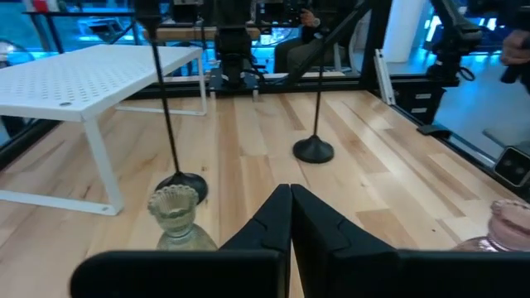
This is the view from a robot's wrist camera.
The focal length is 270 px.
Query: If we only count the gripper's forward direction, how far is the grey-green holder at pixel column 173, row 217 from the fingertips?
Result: 3.1 inches.
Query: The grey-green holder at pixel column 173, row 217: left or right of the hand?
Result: Left.
